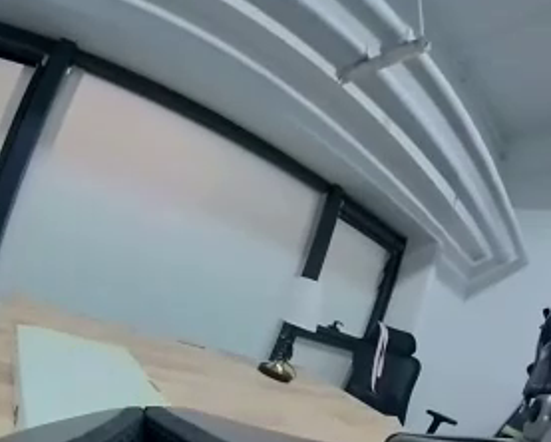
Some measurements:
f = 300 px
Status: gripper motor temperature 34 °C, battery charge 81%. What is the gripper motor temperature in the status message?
34 °C
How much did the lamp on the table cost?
Can't tell from the photo
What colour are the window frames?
The window frames are black.
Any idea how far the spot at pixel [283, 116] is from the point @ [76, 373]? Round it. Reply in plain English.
Roughly 4 feet.
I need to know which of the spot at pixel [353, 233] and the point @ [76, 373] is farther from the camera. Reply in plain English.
I think the spot at pixel [353, 233].
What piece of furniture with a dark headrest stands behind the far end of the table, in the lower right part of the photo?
Chair
